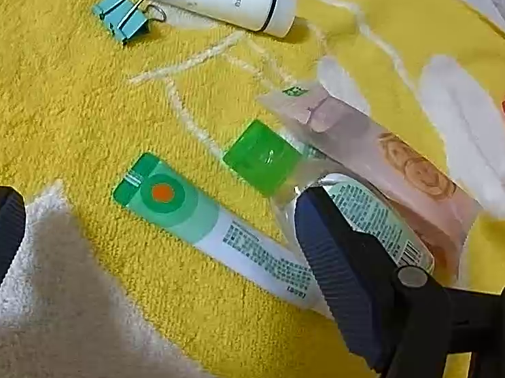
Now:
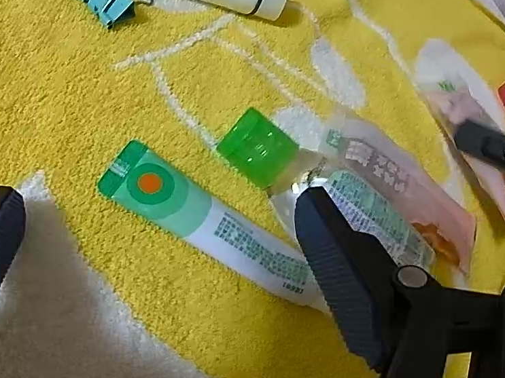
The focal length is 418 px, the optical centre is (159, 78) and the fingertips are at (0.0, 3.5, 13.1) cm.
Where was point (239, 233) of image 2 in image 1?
[246, 241]
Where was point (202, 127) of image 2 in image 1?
[212, 140]
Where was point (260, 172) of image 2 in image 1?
[265, 182]
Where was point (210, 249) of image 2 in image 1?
[218, 255]
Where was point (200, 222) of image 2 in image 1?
[209, 229]
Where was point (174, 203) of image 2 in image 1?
[184, 211]
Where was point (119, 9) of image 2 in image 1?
[133, 26]
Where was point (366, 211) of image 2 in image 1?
[368, 216]
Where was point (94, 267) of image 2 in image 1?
[109, 272]
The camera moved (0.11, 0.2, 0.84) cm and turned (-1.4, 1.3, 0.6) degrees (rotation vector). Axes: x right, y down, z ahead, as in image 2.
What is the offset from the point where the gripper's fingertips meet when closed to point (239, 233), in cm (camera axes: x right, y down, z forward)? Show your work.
Same point in image 1: (246, 241)
Lens distortion: too large to triangulate
Depth by eye ~ 13.2 cm
Right of the camera ~ 2.7 cm
Down from the camera ~ 5.2 cm
Offset = (right, down, depth) - fingertips = (2.7, 5.2, 13.2) - (0.0, 3.5, 13.1) = (2.7, 1.7, 0.1) cm
Between the fingers? maybe
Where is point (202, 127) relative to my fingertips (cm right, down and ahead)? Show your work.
Same point in image 1: (212, 140)
Lens distortion: small
Corrected for the turn = (212, 140) rotated by (1.4, -1.3, -0.6) degrees = (203, 129)
Parallax in y = 129 - 127 = 2 px, too small to triangulate
Depth by eye ~ 16.5 cm
Right of the camera = (x - centre x) * depth / focal length = (202 - 159) * 16.5 / 418 = 1.7 cm
Down from the camera = (y - centre y) * depth / focal length = (127 - 78) * 16.5 / 418 = 1.9 cm
Offset = (right, down, depth) - fingertips = (1.7, 1.9, 16.5) - (0.0, 3.5, 13.1) = (1.7, -1.6, 3.4) cm
Between the fingers? no
